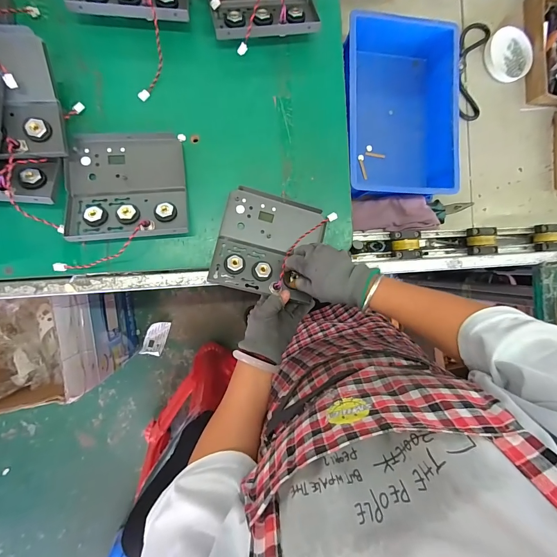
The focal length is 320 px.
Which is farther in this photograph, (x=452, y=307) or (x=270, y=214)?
(x=270, y=214)

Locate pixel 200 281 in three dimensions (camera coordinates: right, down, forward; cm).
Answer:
(-11.9, 0.4, 49.6)

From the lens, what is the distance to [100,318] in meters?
0.938

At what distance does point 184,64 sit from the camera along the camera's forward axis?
0.474 m

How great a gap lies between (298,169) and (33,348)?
2.969 ft

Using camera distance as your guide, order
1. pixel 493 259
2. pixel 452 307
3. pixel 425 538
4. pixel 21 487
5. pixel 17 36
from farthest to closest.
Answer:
pixel 21 487 > pixel 493 259 > pixel 17 36 > pixel 452 307 > pixel 425 538

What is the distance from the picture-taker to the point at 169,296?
121.4 cm

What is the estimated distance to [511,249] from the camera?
24.59 inches

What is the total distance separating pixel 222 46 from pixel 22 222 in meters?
0.387

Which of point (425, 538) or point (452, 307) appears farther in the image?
point (452, 307)

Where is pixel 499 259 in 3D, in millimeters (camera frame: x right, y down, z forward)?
(398, -36, 563)

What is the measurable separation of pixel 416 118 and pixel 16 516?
5.704ft

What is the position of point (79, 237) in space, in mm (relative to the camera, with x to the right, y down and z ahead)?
(-265, -56, 437)

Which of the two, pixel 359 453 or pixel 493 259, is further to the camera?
pixel 493 259

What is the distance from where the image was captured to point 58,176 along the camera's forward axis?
434 millimetres

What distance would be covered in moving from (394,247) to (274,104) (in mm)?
318

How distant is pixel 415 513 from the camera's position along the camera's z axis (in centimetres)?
21.9

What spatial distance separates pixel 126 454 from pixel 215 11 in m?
1.359

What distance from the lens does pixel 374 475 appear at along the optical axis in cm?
24.7

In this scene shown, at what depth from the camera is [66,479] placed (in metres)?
1.203

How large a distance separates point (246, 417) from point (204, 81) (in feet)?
1.587

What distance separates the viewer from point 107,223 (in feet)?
1.475

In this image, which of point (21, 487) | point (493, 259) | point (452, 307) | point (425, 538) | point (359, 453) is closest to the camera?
point (425, 538)
